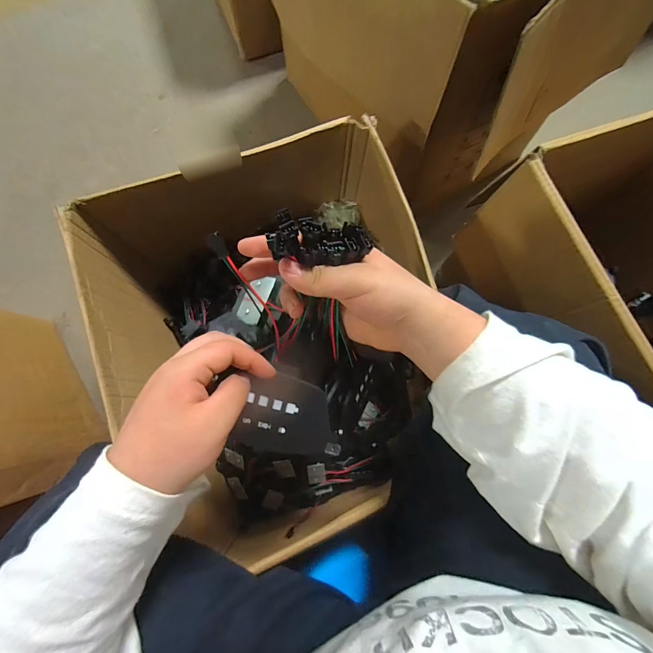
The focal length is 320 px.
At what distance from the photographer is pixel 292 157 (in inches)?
23.11

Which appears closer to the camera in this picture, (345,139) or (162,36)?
(345,139)

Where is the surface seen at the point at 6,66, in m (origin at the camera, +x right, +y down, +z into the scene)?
(-0.920, -0.748, 0.915)

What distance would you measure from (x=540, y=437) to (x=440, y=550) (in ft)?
0.560

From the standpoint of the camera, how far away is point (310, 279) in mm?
210

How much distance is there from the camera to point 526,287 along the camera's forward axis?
0.486m

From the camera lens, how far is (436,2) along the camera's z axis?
379 millimetres

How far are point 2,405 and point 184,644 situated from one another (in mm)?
517

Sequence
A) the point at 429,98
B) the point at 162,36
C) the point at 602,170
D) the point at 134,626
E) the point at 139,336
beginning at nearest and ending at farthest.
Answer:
the point at 134,626 → the point at 429,98 → the point at 139,336 → the point at 602,170 → the point at 162,36

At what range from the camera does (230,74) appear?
3.001ft

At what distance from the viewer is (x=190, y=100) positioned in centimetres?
91.2

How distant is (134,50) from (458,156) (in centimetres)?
100.6

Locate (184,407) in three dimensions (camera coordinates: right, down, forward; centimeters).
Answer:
(-8.4, 4.8, 18.9)

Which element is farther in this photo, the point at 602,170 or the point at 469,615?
the point at 602,170

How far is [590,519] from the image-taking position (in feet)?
0.714

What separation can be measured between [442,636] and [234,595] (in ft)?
0.672

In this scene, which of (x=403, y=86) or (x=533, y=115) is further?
(x=533, y=115)

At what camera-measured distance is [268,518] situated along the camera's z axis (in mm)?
635

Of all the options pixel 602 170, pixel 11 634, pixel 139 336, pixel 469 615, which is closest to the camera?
pixel 11 634

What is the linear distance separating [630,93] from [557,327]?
126.8 centimetres

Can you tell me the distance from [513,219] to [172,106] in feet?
3.170

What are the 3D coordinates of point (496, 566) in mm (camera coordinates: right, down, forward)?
(146, 206, 272)

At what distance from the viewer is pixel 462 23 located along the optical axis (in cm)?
37.7
